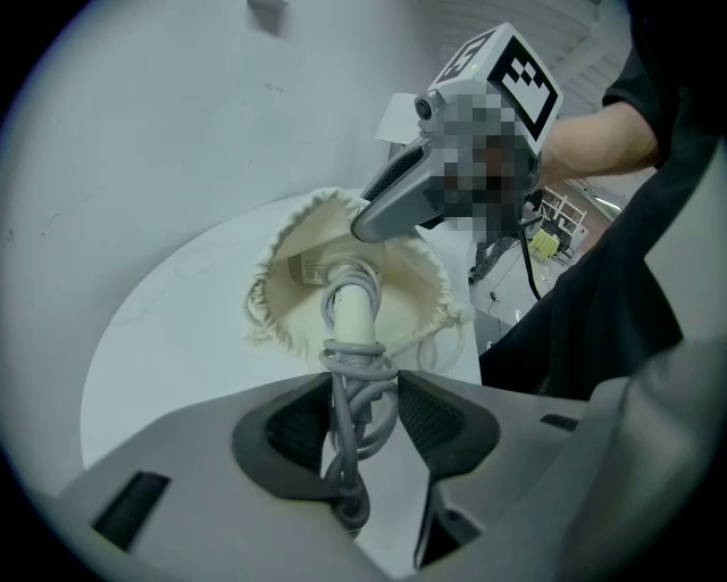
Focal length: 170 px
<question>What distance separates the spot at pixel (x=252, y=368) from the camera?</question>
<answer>Approx. 0.143 m</answer>
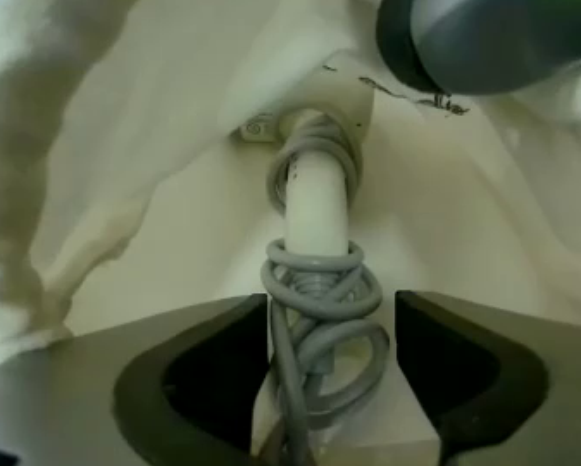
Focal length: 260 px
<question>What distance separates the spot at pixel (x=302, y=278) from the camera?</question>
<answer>Approx. 0.092 m</answer>
